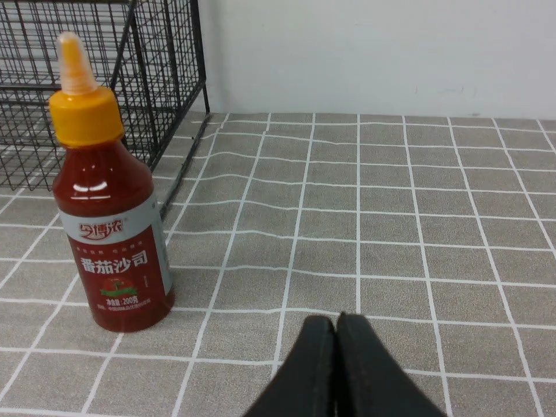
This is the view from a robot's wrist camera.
Figure out the depth difference between the spot at pixel column 240, row 95 and the closer spot at pixel column 493, row 373
Use millimetres. ~284 mm
Figure out the depth difference between the spot at pixel column 185, row 29 and the closer spot at pixel column 43, row 269
Use millimetres. ~144 mm
Figure out the depth difference between the spot at pixel column 377, row 215 and the closer spot at pixel column 110, row 130
Use millimetres. ~155 mm
